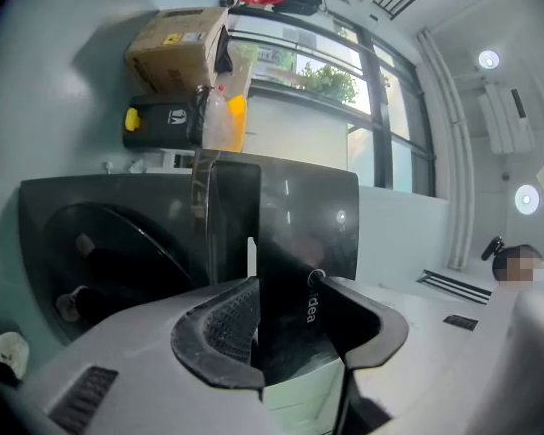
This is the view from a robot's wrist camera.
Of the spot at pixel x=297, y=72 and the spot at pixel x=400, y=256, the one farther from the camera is the spot at pixel x=400, y=256.
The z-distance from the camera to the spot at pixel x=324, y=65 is 137 cm.
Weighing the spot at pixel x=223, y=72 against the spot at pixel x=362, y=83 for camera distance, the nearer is the spot at pixel x=223, y=72.
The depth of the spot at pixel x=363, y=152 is 166 cm.
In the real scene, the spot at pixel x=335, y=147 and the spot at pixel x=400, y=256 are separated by 164 cm, point to point.
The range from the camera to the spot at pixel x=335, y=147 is 155 cm.
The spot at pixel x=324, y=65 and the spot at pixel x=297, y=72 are 49 cm apart.
